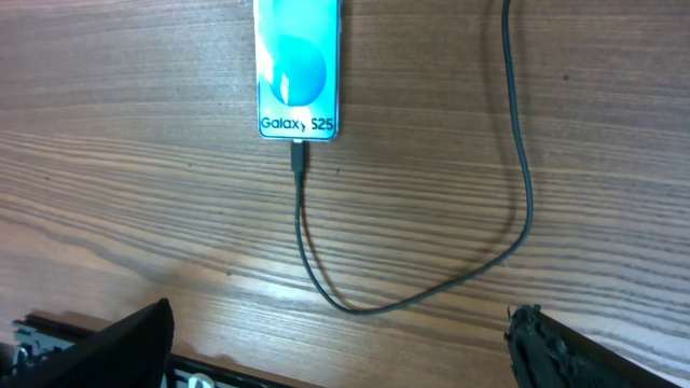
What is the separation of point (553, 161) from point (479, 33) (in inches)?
3.97

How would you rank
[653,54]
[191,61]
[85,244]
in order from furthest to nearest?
[85,244]
[191,61]
[653,54]

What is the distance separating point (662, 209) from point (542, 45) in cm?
13.2

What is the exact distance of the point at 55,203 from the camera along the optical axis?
391 mm

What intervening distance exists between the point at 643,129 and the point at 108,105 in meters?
0.443

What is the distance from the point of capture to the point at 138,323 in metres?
0.079

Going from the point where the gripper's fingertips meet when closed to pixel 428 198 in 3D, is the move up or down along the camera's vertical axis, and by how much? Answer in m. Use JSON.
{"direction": "up", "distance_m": 0.030}

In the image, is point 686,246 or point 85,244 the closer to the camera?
point 686,246

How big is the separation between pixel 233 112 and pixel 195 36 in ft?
0.242

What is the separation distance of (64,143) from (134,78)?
12.3 cm

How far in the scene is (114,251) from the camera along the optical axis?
0.376 metres

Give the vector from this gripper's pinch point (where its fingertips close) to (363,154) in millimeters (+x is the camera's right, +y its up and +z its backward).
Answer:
(18, 65, -181)

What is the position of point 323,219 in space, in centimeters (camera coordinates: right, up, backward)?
(-1.5, -2.2, -29.6)

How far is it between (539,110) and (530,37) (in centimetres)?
4.8

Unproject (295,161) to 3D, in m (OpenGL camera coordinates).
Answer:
(-0.038, 0.026, -0.290)

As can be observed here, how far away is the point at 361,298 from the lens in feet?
0.980

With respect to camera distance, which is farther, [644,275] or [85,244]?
[85,244]

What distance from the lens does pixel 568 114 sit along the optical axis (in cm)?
23.0

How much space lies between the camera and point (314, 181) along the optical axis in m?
0.292

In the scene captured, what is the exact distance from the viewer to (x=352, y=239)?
292mm

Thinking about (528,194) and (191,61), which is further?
(191,61)

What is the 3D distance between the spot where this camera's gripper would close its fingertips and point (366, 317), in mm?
220

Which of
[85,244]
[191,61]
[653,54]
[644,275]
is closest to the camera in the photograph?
[653,54]

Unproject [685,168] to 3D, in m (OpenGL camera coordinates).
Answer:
(0.215, 0.015, -0.217)

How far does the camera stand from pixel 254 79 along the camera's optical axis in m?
0.292

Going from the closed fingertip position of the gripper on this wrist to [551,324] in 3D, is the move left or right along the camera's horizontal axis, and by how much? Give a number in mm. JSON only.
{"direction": "right", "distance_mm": 48}

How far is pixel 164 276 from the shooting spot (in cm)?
36.1
